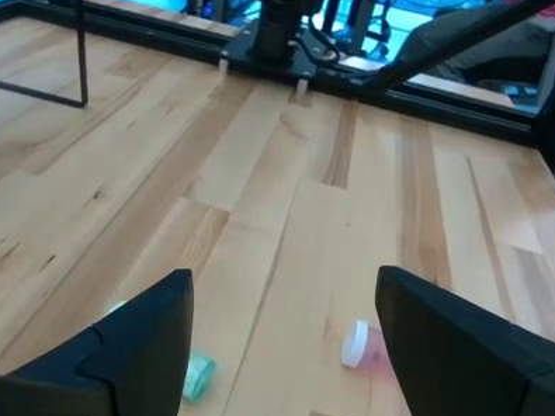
The side of the gripper that the pink bottle at [366, 354] is on is the right.
Along where the gripper points, the separation between its tips and the pink bottle at [366, 354] is 13.3cm.
In end-effector coordinates, the vertical delta from the gripper's pointing axis to the pink bottle at [366, 354] is 12.2cm down.
